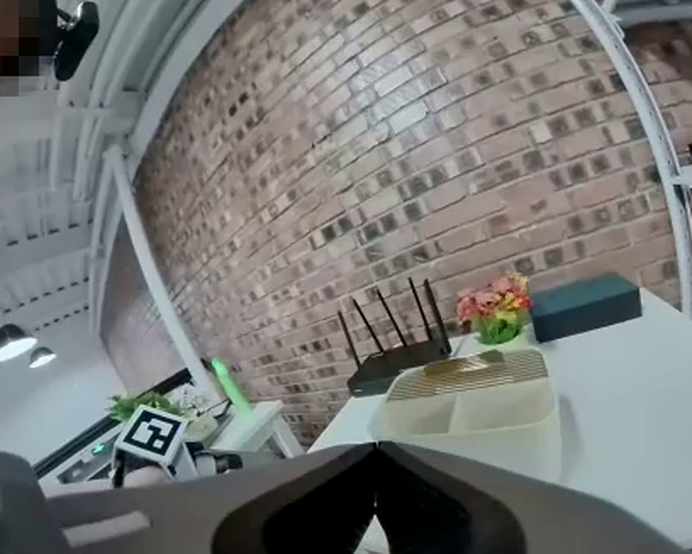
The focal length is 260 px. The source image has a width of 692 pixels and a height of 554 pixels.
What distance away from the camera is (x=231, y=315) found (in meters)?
1.242

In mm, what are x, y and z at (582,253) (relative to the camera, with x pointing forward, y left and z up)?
(473, -562, 81)

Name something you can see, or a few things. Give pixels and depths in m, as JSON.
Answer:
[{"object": "container", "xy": [467, 400], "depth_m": 0.245}]

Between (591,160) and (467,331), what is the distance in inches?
21.72

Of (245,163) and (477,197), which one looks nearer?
(477,197)

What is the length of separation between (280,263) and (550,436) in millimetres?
948

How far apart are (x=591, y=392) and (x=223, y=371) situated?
0.989 m

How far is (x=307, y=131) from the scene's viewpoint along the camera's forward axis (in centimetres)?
79.6

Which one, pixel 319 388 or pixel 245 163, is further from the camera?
pixel 319 388

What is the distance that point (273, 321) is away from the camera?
108.3 centimetres

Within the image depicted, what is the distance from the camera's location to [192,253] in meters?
1.303

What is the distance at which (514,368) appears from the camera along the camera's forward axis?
243 mm

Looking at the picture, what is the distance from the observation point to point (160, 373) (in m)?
2.225

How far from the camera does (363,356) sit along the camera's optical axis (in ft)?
2.901

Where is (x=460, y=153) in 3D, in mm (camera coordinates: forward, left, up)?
(588, -275, 320)

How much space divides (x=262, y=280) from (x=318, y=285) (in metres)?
0.286

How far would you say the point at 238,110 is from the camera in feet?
3.040

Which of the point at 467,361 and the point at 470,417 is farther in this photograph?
the point at 467,361
